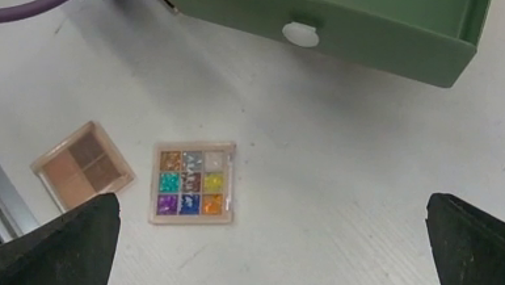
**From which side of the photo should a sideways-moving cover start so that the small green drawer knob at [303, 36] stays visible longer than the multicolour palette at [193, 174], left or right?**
Left

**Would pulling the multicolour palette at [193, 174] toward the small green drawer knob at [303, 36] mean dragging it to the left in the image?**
No

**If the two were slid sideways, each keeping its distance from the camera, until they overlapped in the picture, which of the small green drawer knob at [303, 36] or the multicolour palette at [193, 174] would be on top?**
The small green drawer knob

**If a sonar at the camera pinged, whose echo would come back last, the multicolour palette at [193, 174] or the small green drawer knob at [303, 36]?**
The multicolour palette

